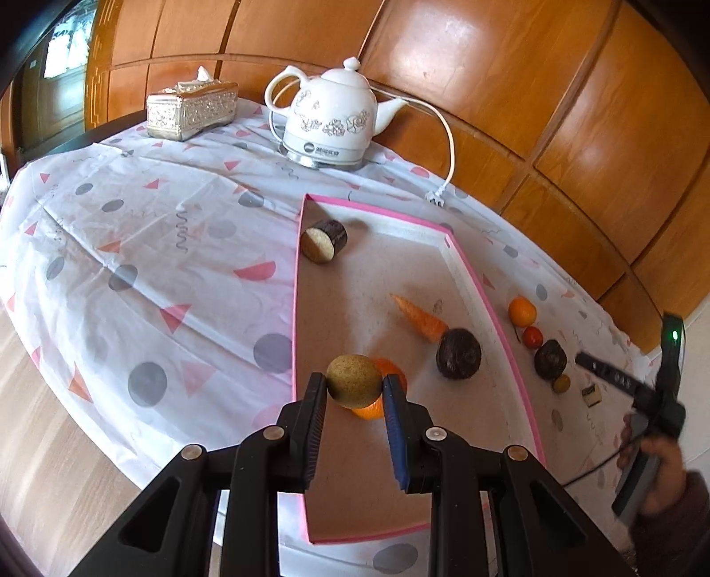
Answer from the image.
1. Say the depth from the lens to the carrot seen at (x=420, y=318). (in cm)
Maybe 22.0 centimeters.
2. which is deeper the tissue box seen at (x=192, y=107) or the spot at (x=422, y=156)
That would be the spot at (x=422, y=156).
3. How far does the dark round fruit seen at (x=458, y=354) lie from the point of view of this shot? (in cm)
Roughly 19.9 centimeters.
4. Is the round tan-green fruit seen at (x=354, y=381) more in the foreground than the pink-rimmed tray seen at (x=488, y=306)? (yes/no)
Yes
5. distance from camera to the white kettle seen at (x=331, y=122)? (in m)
Depth: 0.336 meters.
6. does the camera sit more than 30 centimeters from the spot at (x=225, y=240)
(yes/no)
No
